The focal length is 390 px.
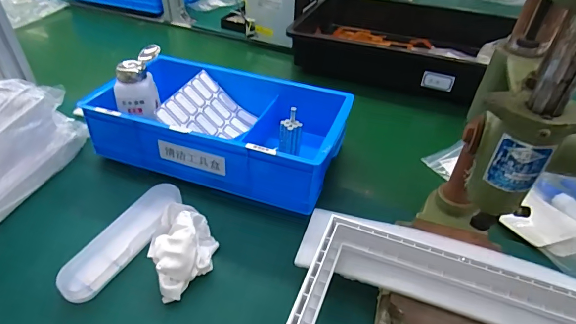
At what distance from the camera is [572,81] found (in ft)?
0.811

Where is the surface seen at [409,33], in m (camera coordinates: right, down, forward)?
(0.290, -0.308, 0.946)

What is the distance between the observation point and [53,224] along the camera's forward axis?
1.556 feet

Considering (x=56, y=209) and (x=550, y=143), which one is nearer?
(x=550, y=143)

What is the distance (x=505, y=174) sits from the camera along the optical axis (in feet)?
0.960

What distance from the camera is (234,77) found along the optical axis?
65.0cm

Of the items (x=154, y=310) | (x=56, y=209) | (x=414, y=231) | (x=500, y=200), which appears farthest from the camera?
(x=56, y=209)

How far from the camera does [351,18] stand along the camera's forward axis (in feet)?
3.123

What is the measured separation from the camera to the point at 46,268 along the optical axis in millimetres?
424

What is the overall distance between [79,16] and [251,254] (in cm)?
95.1

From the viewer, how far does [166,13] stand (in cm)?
95.5

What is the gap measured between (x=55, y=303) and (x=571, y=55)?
0.496 meters

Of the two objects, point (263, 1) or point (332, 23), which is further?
point (332, 23)

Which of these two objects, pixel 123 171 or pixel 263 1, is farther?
pixel 263 1

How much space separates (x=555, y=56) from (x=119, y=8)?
1094 millimetres

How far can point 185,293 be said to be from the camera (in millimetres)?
418

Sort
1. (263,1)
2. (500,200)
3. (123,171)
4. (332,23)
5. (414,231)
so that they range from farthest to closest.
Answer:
(332,23), (263,1), (123,171), (414,231), (500,200)

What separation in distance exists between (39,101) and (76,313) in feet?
0.973

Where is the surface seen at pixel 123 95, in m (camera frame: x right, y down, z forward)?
(-0.229, -0.092, 0.529)

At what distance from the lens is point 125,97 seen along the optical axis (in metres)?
0.530

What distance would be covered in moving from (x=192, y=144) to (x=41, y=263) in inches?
8.67

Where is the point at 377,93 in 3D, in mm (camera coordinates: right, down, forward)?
(198, -151, 867)

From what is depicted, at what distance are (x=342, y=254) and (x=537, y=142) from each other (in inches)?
8.38
